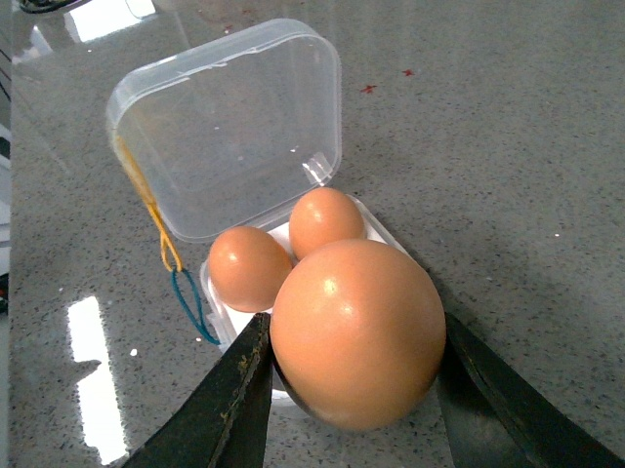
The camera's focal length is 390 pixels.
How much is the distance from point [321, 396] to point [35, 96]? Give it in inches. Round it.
21 in.
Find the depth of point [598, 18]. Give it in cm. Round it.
40 cm.
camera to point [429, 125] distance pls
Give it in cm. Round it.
32 cm.
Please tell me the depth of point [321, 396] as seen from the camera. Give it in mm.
78 mm.
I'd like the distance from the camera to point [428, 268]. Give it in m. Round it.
0.24 m.
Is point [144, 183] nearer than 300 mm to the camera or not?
Yes.
